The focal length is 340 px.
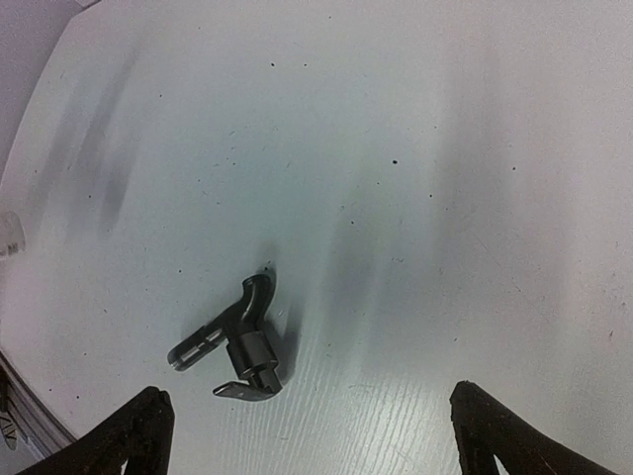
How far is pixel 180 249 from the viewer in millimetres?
277

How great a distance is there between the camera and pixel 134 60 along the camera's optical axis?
0.37 metres

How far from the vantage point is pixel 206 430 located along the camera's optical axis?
24.0 cm

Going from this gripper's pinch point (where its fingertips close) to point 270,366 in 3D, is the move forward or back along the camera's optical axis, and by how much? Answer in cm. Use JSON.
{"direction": "forward", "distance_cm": 11.6}

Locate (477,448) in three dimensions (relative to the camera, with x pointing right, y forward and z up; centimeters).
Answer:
(4.8, 7.6, -6.0)

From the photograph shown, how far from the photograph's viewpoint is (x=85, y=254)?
330 mm

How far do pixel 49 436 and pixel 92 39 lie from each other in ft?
2.10

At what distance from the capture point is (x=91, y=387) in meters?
0.30

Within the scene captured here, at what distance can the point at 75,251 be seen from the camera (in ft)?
1.11

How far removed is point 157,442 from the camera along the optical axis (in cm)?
8.4

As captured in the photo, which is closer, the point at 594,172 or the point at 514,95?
the point at 594,172

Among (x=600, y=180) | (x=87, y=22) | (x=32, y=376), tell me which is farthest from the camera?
(x=87, y=22)

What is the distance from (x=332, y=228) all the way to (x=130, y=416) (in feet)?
0.59

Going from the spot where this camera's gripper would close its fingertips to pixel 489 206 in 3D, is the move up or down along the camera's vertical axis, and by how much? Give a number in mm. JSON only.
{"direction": "up", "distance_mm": 72}

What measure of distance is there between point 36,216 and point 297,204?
1.419 feet

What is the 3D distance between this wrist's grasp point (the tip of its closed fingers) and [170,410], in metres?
0.05

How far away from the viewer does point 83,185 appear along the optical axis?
0.35 meters

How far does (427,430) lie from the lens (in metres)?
0.19

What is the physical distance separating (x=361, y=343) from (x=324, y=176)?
0.12 m

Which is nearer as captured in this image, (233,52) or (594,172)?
(594,172)

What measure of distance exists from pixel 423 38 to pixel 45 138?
572 mm

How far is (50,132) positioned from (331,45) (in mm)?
476

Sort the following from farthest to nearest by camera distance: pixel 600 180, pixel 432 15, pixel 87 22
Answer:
pixel 87 22 → pixel 432 15 → pixel 600 180

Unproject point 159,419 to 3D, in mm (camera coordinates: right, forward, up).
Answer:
(-46, 87, -55)

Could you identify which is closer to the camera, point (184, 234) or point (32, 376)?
point (184, 234)

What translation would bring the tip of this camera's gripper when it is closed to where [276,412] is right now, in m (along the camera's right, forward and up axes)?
(-0.026, 0.129, -0.074)

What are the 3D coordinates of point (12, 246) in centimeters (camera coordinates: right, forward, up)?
(-23.9, 20.2, -0.7)
